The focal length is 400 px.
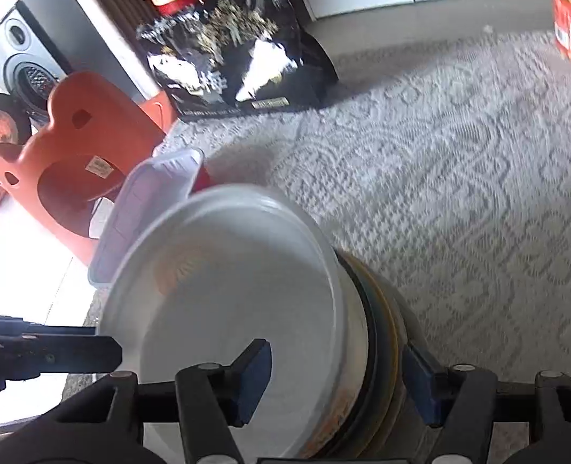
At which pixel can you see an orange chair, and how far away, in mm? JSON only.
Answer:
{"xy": [79, 150], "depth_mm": 604}

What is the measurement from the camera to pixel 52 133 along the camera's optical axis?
0.568m

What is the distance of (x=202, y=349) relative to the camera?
17.2cm

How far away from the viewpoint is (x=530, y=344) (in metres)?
0.214

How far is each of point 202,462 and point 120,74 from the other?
5.705 ft

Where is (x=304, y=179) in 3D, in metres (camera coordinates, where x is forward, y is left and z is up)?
(0.387, -0.018, 0.052)

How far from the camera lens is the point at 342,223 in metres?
0.333

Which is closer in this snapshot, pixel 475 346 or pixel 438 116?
pixel 475 346

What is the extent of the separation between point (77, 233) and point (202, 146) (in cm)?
40.6

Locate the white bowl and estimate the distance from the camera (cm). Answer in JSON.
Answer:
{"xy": [234, 300], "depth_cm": 17.4}

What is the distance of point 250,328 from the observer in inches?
6.58

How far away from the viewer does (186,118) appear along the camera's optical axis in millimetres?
550

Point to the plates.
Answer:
[391, 337]

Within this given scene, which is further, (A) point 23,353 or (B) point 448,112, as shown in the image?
(B) point 448,112

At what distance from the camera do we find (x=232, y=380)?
92 millimetres

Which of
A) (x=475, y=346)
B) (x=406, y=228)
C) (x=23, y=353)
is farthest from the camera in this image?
(x=406, y=228)

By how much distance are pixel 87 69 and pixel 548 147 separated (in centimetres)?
180.3

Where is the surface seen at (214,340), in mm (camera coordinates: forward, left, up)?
(172, 32, -48)

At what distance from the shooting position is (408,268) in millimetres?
286

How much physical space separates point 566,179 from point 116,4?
152.0cm
